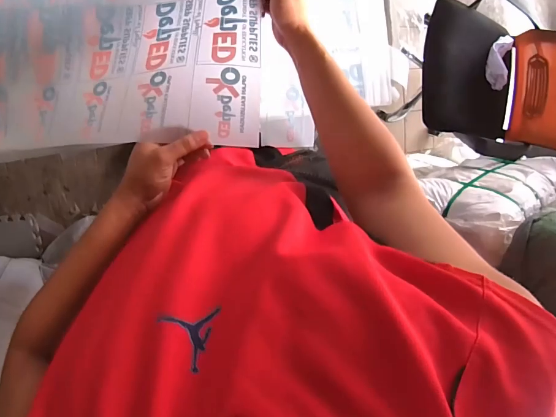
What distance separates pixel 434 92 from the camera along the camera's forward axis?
1.28 metres

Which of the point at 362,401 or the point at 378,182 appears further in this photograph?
the point at 378,182

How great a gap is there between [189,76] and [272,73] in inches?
8.60

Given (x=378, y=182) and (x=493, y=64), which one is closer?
(x=378, y=182)

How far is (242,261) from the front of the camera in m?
0.31

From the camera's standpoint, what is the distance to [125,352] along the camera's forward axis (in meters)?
0.23

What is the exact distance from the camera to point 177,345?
23.7cm

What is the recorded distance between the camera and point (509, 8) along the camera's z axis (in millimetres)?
1966

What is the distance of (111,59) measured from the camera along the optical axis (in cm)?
48.9

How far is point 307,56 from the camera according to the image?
0.46m

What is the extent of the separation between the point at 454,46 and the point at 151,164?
125.2 centimetres

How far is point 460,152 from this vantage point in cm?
164.1

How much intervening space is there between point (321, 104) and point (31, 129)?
433 mm

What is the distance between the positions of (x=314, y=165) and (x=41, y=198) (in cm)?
116.0

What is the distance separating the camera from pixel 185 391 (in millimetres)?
205

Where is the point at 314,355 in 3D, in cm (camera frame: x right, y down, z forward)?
(2.5, 8.4, 20.8)

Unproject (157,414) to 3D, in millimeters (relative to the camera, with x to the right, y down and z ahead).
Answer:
(-61, 124, 193)

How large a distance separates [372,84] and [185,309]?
57.9 centimetres

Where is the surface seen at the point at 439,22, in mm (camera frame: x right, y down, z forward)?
(634, -621, 1180)

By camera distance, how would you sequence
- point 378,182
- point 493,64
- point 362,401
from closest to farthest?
point 362,401 < point 378,182 < point 493,64

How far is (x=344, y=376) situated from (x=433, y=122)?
4.426 feet

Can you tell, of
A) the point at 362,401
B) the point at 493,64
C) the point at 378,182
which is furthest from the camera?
the point at 493,64
